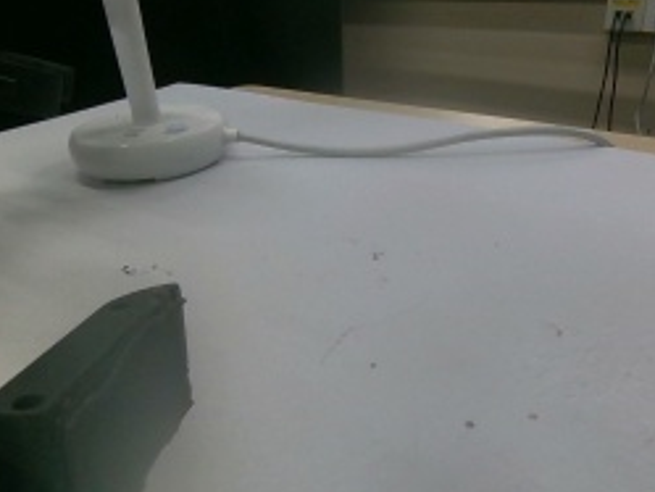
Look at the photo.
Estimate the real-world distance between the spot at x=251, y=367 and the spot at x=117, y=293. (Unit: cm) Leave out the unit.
9.8

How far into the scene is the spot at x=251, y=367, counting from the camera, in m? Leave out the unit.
0.227

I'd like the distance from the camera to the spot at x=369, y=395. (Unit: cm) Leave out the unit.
20.5

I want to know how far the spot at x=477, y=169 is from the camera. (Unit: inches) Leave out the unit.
15.4

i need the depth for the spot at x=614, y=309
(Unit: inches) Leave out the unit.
9.3

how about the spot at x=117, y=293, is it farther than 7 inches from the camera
yep

